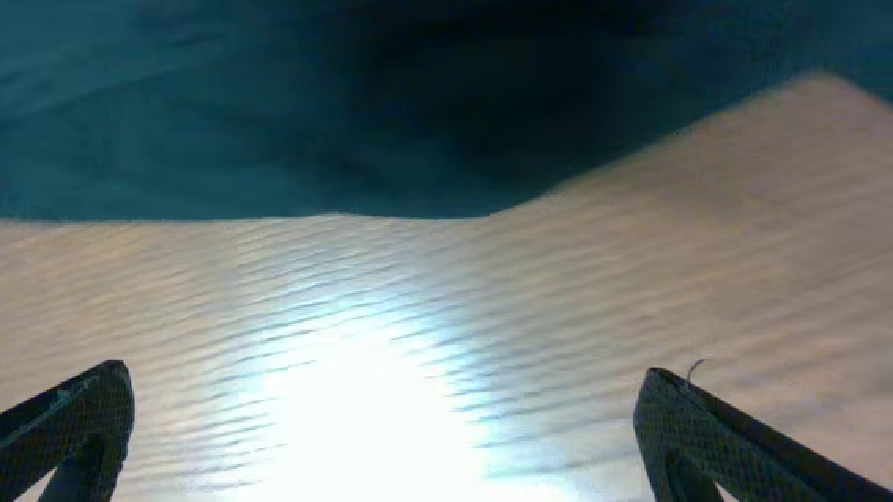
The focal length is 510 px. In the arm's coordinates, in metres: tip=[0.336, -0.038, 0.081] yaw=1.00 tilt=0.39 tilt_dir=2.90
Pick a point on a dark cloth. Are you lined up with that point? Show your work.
Dark cloth: pixel (279, 66)
Where the gripper would land: (419, 300)
Offset right in the image ≈ -0.052 m
Offset up in the image ≈ 0.084 m
Image right, in the arm's axes = (cos(yaw), sin(yaw)) = (cos(1.00), sin(1.00)) = (0.540, 0.841)
Image up, in the arm's axes = (-sin(yaw), cos(yaw)) = (-0.841, 0.540)
Move = offset right · image right + offset up · image up = -0.052 · (0.540, 0.841) + 0.084 · (-0.841, 0.540) = (-0.099, 0.002) m
Goal = tip + move = (0.336, -0.038) + (-0.099, 0.002) = (0.237, -0.036) m
Length of the move = √((-0.099)² + 0.002²) = 0.099 m
Lined up (within 0.02 m)? 0.099 ≥ 0.02, so no
